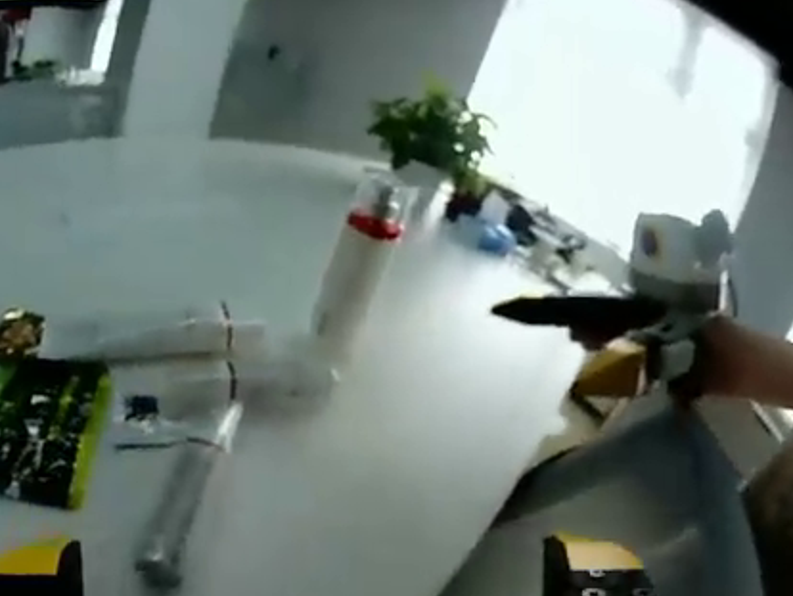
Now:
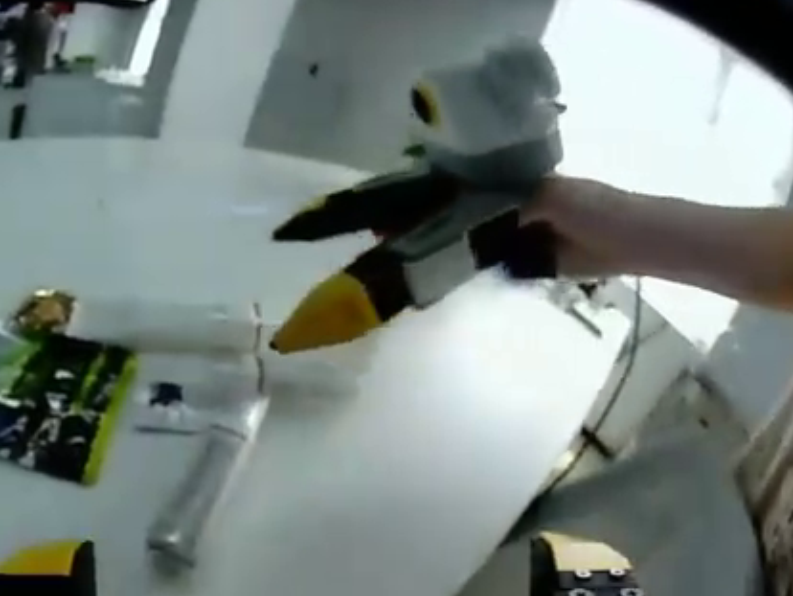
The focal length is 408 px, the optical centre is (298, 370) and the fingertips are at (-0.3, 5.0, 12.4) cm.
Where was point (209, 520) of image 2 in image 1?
[192, 534]
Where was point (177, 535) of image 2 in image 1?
[161, 553]
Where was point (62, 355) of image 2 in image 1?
[36, 379]
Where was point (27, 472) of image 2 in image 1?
[13, 502]
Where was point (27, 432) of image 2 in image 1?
[10, 461]
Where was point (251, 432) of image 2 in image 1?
[227, 440]
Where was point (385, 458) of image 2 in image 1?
[368, 452]
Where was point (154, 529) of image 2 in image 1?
[138, 550]
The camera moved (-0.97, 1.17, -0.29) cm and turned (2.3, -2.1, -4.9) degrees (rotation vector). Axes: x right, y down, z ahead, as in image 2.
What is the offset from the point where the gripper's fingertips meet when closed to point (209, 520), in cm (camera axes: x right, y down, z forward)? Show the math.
In image 1: (192, 534)
Lens distortion: too large to triangulate
Estimated depth ~ 18.3 cm
Right of the camera ~ -4.3 cm
Down from the camera ~ 7.2 cm
Offset = (right, down, depth) - fingertips = (-4.3, 7.2, 18.3) - (-0.3, 5.0, 12.4) = (-4.0, 2.2, 5.9) cm
Would the fingertips close on that exact spot? no
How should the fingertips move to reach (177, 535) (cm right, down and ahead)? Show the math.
In image 1: (161, 553)
Lens distortion: too large to triangulate
Estimated depth ~ 16.8 cm
Right of the camera ~ -5.5 cm
Down from the camera ~ 7.5 cm
Offset = (right, down, depth) - fingertips = (-5.5, 7.5, 16.8) - (-0.3, 5.0, 12.4) = (-5.2, 2.5, 4.4) cm
Would the fingertips close on that exact spot? no
